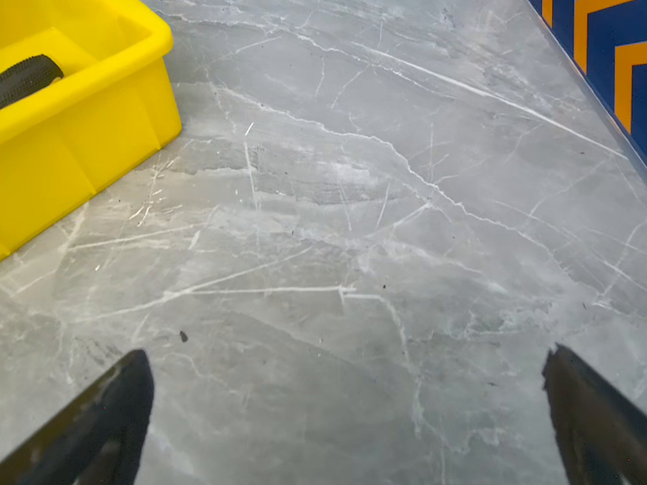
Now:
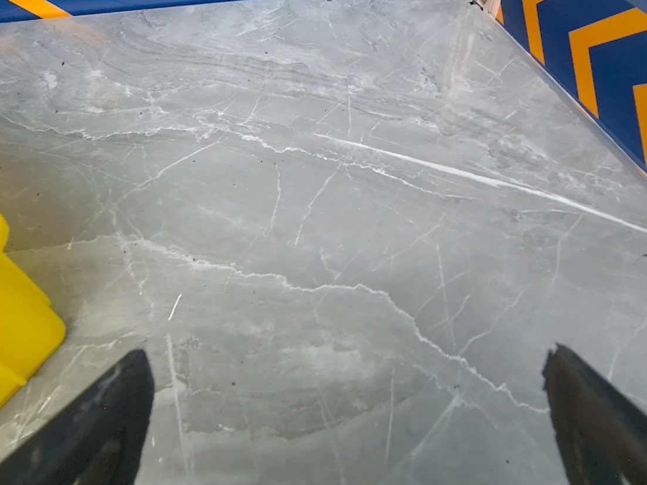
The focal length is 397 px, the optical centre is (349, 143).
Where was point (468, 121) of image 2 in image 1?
[472, 51]
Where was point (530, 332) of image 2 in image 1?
[485, 180]
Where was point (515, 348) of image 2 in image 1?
[473, 187]
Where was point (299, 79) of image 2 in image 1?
[344, 3]
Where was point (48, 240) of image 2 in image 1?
hidden
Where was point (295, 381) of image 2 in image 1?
[325, 179]
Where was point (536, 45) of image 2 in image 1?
[548, 8]
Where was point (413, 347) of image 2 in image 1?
[404, 175]
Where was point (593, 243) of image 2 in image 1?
[545, 140]
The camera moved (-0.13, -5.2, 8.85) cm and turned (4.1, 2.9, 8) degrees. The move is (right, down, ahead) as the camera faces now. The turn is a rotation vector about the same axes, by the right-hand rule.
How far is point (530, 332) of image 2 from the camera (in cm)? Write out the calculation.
Same point in image 1: (485, 180)
Lens distortion: small, but non-square pixels can throw off triangulation
Depth by eye ~ 18.5 cm
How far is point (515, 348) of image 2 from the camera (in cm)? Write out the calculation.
Same point in image 1: (473, 187)
Lens distortion: small, but non-square pixels can throw off triangulation
Depth by eye ~ 18.1 cm
